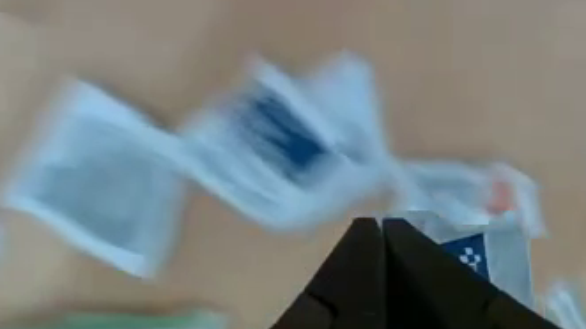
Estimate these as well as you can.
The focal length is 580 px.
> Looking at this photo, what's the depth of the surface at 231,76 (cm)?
20.1 cm
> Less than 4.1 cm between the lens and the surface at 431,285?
nope
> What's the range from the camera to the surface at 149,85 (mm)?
196 mm
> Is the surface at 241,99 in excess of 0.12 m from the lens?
yep
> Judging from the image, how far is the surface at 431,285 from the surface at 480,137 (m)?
0.164 m
